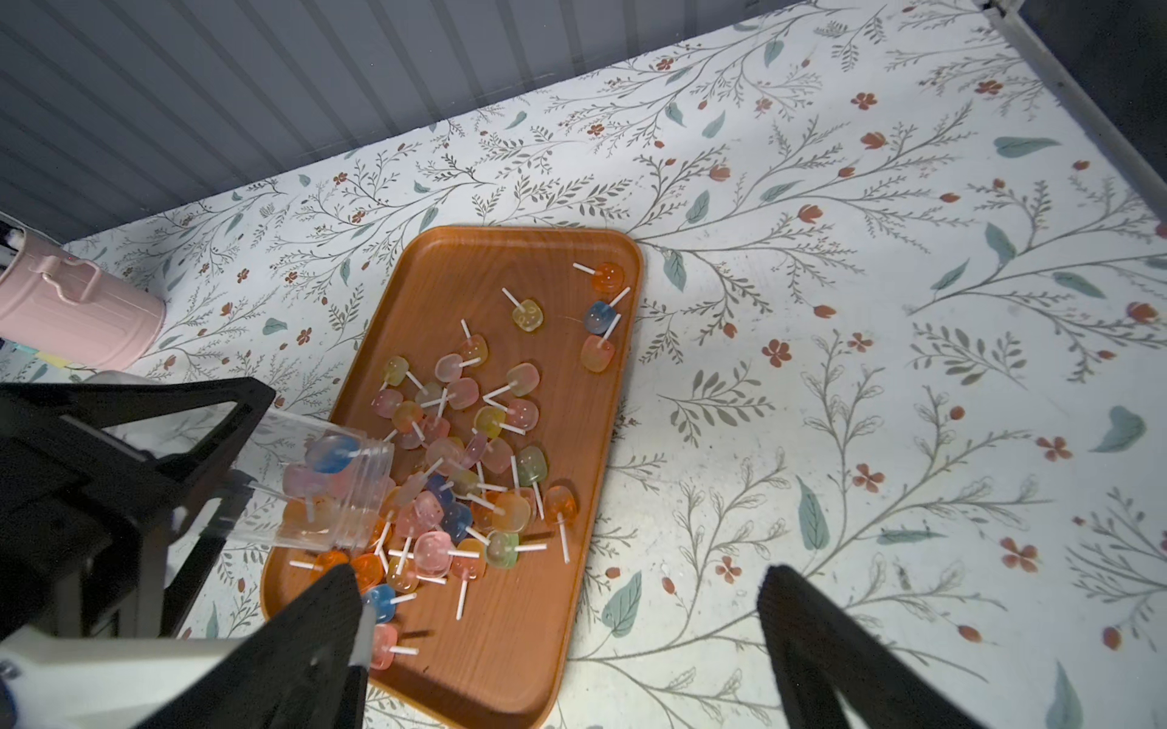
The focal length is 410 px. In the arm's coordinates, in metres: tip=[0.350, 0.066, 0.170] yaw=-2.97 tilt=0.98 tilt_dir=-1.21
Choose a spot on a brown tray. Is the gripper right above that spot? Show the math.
Brown tray: at (506, 632)
Going straight down, the gripper lands at: (639, 593)
Offset right in the picture ≈ -0.077 m
Offset up in the picture ≈ -0.019 m
Picture right, in the arm's axes = (cos(yaw), sin(yaw)) = (cos(-2.97), sin(-2.97)) = (-0.985, -0.171)
Picture up, in the arm's axes = (-sin(yaw), cos(yaw)) = (0.171, -0.985)
Move = offset right × picture right + offset up × picture up = -0.077 × (-0.985, -0.171) + (-0.019) × (0.171, -0.985) = (0.073, 0.032) m
New position = tip + move = (0.350, 0.066) + (0.073, 0.032) = (0.423, 0.098) m
Distance to move = √(0.073² + 0.032²) = 0.080 m
Lined up (within 0.02 m)? 0.080 ≥ 0.02, so no
